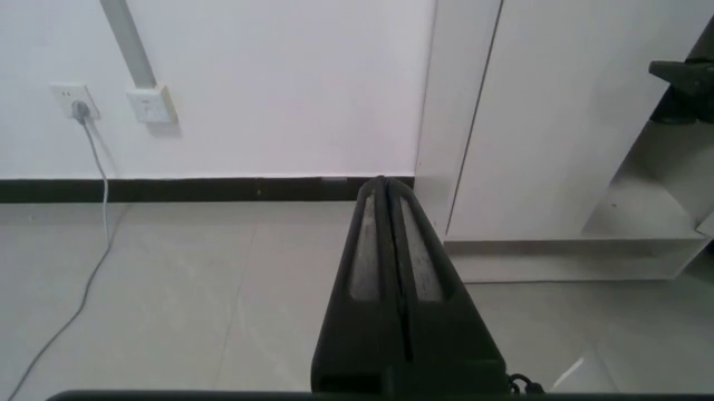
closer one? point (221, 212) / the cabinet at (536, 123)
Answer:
cabinet at (536, 123)
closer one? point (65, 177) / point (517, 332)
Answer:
point (517, 332)
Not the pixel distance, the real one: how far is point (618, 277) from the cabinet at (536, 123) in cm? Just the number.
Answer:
43.9
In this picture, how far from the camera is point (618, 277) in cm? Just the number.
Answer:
66.8
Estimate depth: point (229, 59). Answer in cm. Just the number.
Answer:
60.2
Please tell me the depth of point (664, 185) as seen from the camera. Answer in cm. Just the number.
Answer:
63.7
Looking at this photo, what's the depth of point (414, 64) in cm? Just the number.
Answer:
61.3
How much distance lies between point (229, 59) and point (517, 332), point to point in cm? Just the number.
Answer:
65.8
